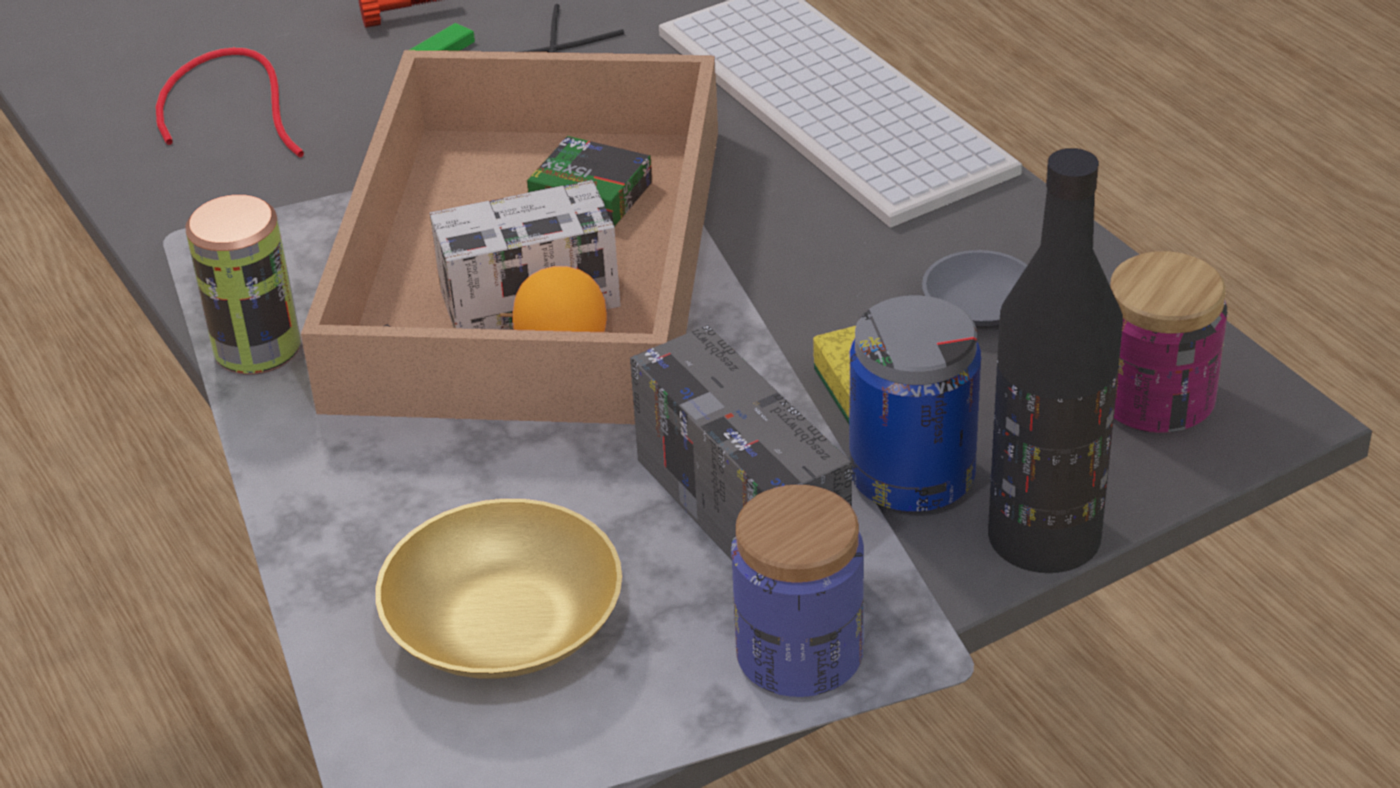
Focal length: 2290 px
Between the bowl seen at (499, 587) and the keyboard seen at (842, 106), the object deeper in the scene is the keyboard.
Between the box seen at (519, 249) and pixel (1281, 88), the object deeper in the scene is pixel (1281, 88).
Between the can seen at (244, 284) and pixel (703, 23), the object deeper in the scene is pixel (703, 23).
Between pixel (319, 16) and pixel (263, 618), the object deeper in the scene is pixel (263, 618).
Between pixel (808, 685) and pixel (204, 269), the object deeper in the scene is pixel (204, 269).
